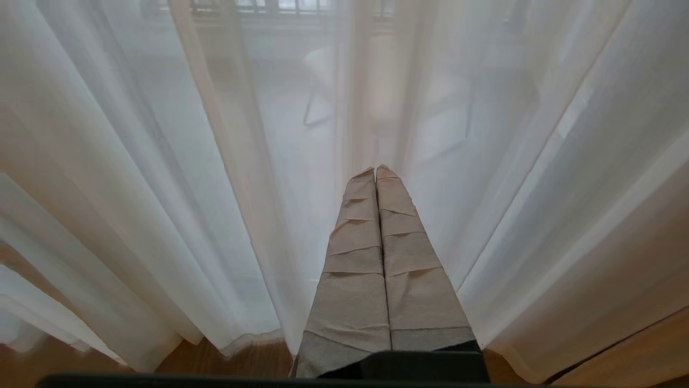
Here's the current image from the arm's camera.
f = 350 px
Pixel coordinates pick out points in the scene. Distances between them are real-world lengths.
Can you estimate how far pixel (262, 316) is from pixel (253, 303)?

about 9.4 centimeters

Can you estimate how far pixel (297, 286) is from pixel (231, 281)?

about 18.0 centimeters

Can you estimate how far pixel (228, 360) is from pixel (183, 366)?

about 13.8 centimeters

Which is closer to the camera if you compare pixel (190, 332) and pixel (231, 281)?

pixel (231, 281)

